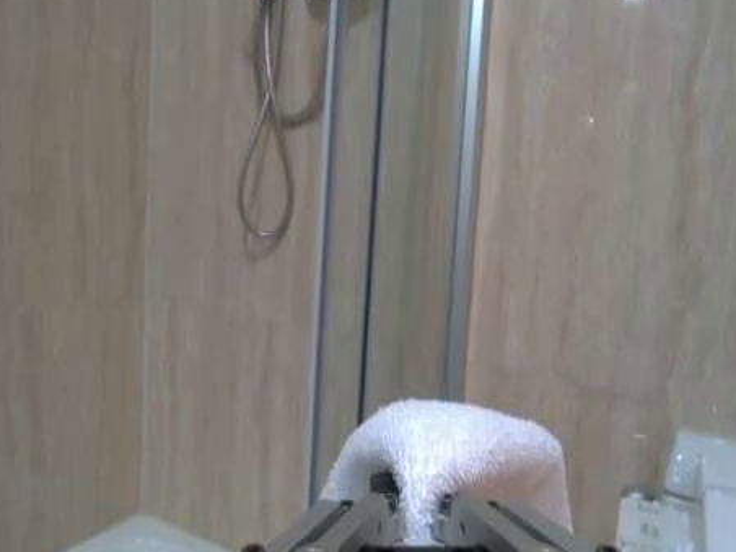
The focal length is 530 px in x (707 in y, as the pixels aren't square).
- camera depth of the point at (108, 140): 4.1 ft
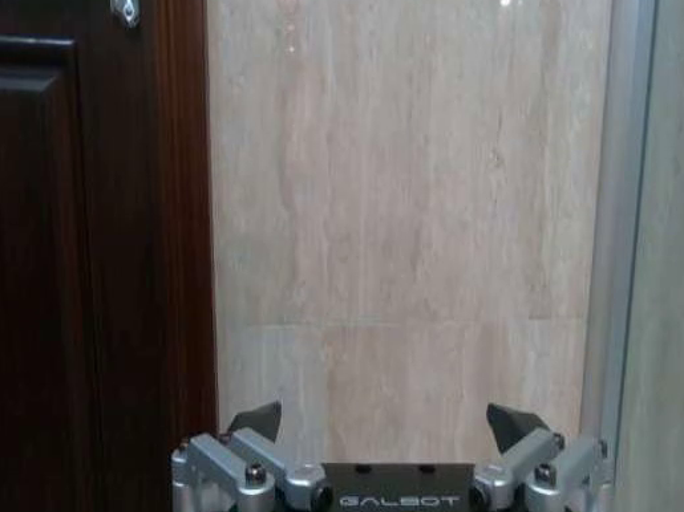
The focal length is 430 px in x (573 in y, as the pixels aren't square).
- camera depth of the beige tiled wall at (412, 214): 1.8 ft
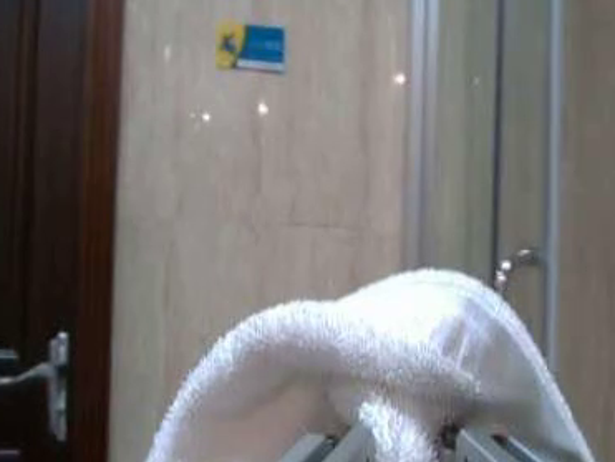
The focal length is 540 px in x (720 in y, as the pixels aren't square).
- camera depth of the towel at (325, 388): 0.6 ft
